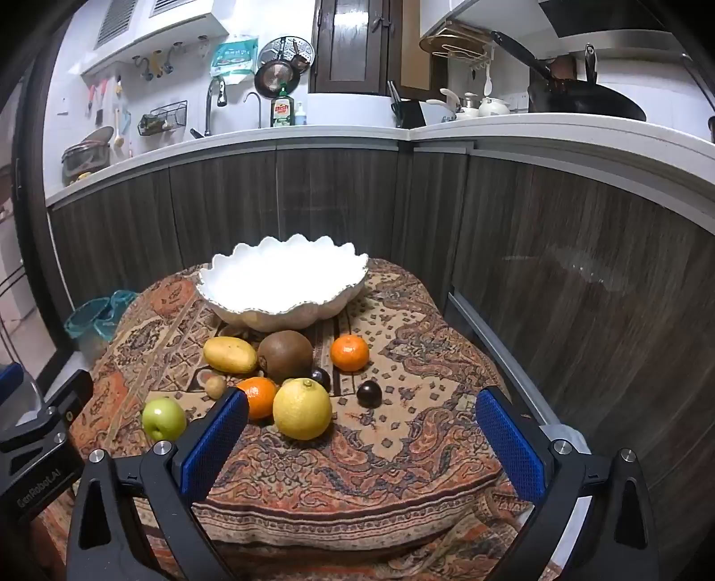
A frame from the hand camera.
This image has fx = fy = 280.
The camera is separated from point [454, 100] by 100.2 centimeters.
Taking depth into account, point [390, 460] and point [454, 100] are 144.8 centimeters apart.
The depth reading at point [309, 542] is 15.5 centimeters.
